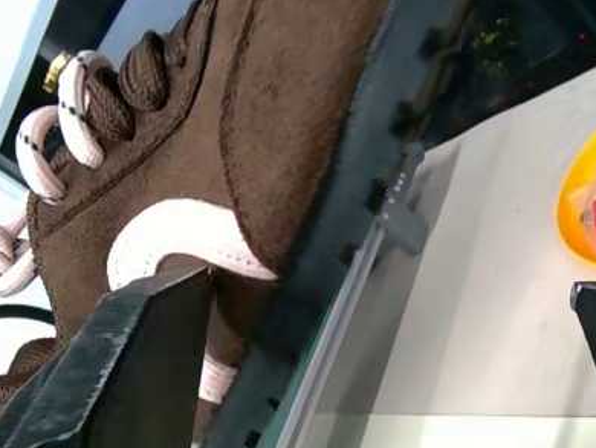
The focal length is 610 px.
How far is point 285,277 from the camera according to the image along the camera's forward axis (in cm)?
10.3

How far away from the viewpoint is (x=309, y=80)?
0.098 metres

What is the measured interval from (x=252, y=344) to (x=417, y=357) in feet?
1.475

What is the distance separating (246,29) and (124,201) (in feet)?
0.139

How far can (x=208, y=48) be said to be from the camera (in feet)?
0.399

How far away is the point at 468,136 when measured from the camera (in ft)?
2.414

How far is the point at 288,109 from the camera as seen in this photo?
0.331ft

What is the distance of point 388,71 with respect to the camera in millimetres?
93

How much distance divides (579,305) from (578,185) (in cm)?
41.3

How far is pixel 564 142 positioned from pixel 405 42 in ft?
1.683

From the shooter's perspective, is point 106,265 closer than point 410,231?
Yes

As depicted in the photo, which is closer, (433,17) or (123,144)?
(433,17)

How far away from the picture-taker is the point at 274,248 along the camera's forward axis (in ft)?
0.339

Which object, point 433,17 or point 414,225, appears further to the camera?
point 414,225

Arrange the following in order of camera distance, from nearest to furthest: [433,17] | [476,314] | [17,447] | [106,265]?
[17,447] < [433,17] < [106,265] < [476,314]

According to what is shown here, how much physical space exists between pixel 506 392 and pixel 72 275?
349 millimetres

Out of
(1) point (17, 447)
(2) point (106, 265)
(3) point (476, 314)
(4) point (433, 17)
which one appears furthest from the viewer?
(3) point (476, 314)

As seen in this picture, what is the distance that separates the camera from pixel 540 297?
0.444m

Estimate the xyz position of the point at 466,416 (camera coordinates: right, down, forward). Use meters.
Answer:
(0.125, 0.142, 0.430)

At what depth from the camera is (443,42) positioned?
91mm

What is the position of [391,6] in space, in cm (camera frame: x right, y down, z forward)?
(1.4, -3.2, 9.1)

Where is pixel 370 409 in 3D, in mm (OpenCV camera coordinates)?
(66, 166, 532)

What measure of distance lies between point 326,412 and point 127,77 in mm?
504
